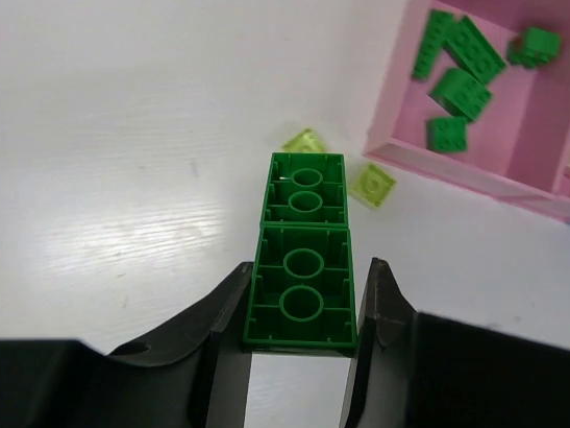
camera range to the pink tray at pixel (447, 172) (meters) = 0.349
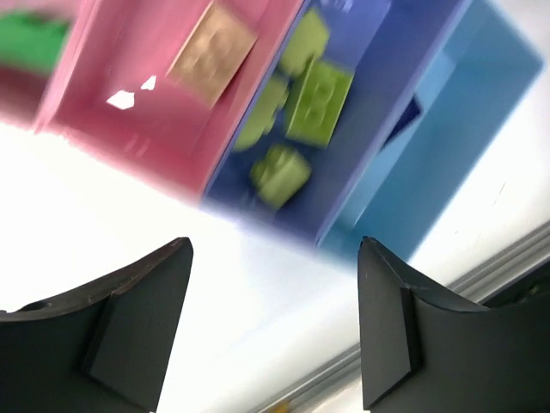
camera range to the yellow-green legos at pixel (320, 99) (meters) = 0.218
